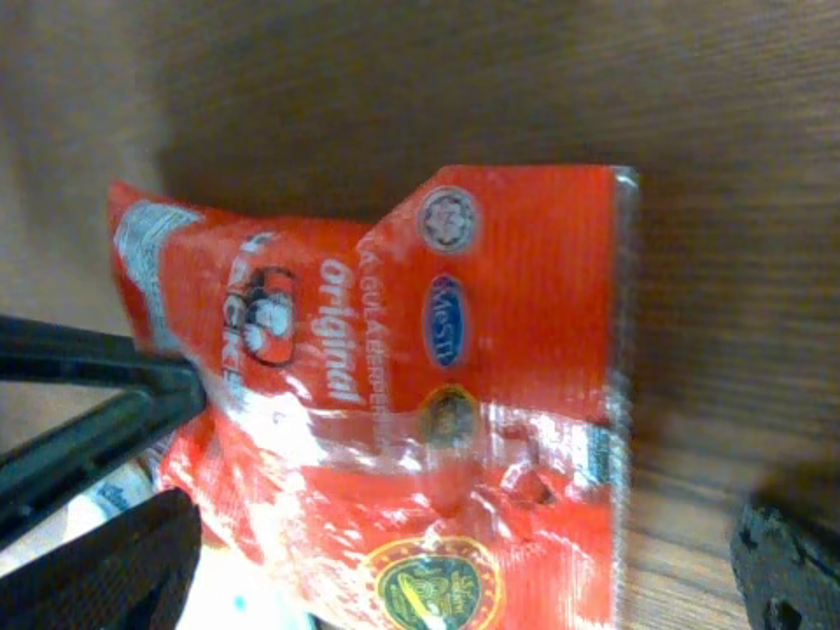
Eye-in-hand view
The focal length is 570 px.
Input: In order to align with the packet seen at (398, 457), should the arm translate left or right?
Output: Easy: left.
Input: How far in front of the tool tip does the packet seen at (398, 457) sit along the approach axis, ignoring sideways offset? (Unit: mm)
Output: About 11mm along the axis.
